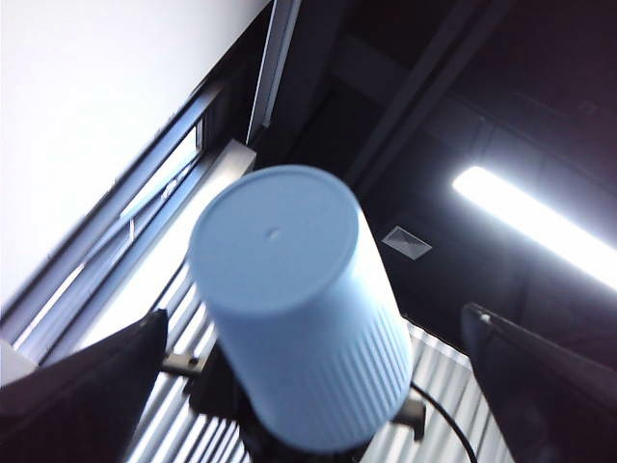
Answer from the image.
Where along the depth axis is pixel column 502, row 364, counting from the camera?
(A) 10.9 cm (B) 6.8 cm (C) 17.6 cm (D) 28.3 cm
A
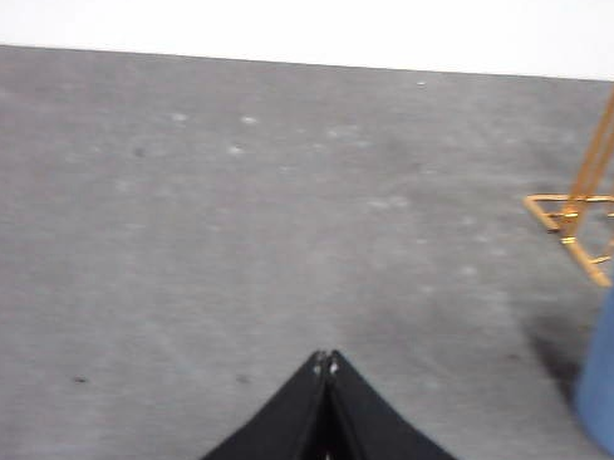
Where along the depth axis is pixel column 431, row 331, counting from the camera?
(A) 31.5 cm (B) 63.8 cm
A
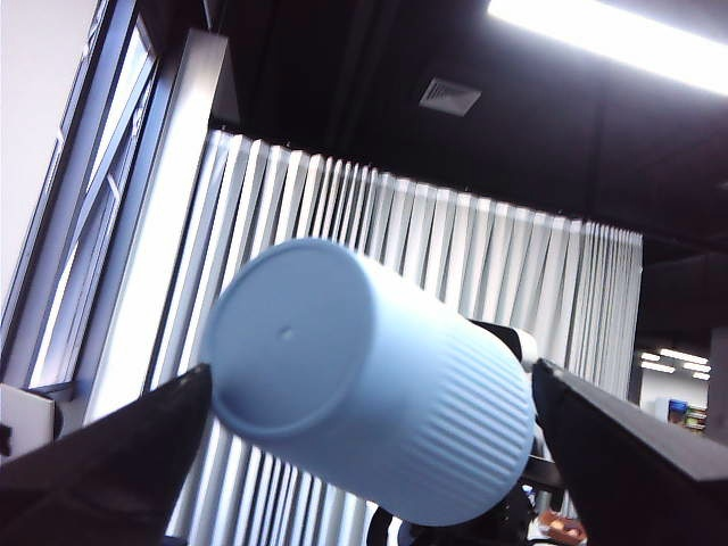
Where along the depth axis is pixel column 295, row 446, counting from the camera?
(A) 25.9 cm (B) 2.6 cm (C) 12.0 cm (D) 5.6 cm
C
